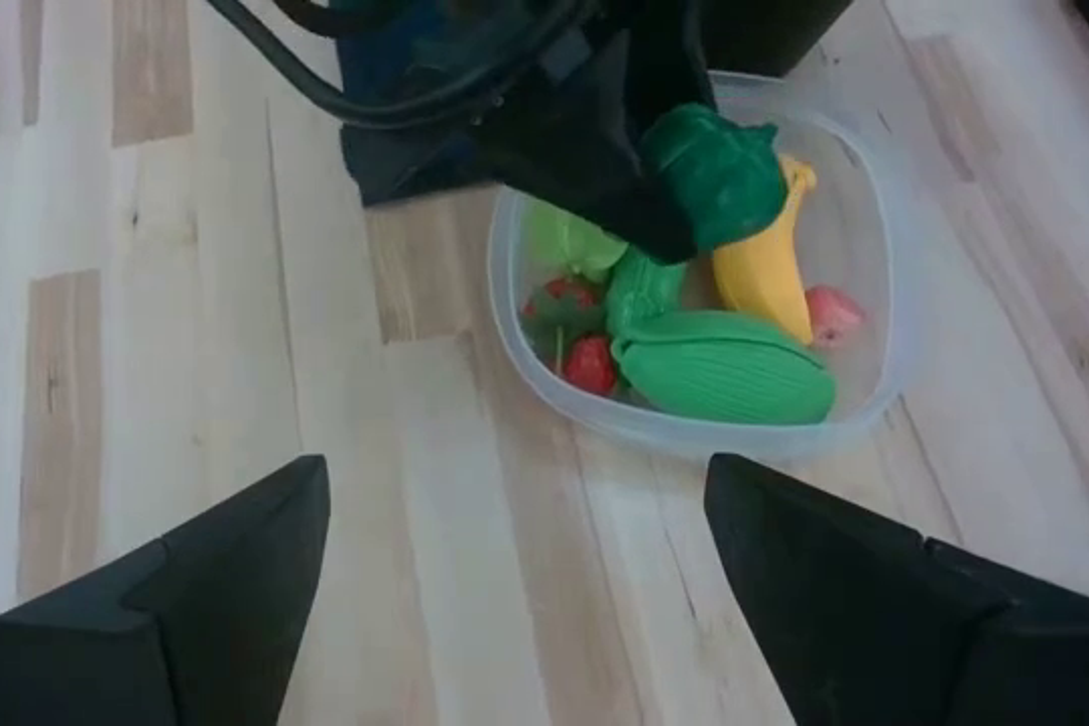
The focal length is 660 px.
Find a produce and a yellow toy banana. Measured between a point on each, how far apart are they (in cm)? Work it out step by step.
Produce: pixel (712, 364), depth ~ 24.8 cm
Yellow toy banana: pixel (759, 273), depth ~ 28.2 cm
Difference across the image ~ 5.2 cm
Depth difference = 28.2 - 24.8 = 3.4 cm
Straight-line distance = sqrt(difference across the image**2 + depth difference**2) = sqrt(5.2**2 + 3.4**2) = 6.2 cm
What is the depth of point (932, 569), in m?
0.066
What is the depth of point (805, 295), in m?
0.284
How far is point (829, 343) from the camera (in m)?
0.283
